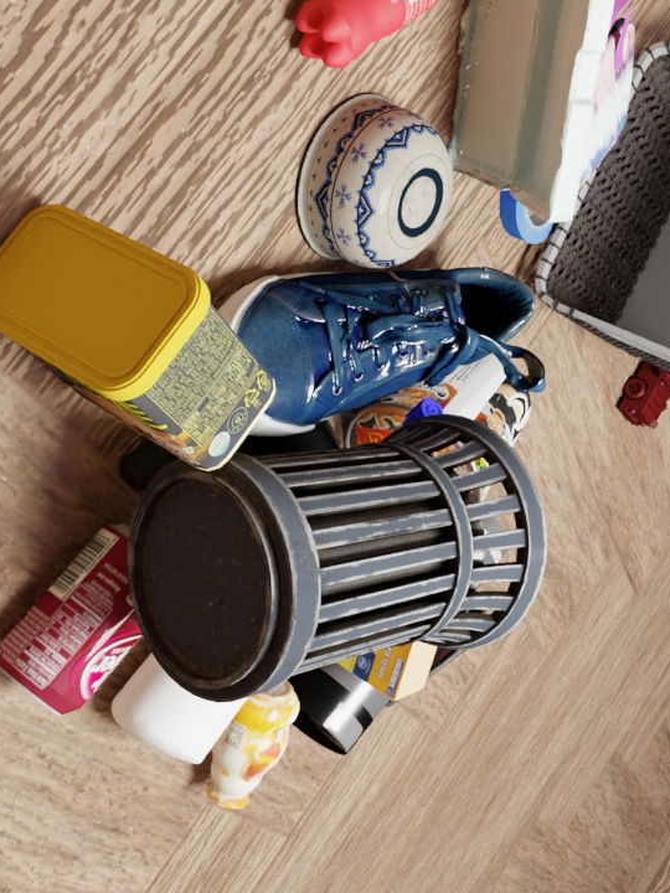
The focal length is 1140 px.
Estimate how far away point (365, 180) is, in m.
0.737
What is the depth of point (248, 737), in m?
0.882
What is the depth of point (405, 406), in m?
0.857
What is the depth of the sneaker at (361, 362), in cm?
76.5
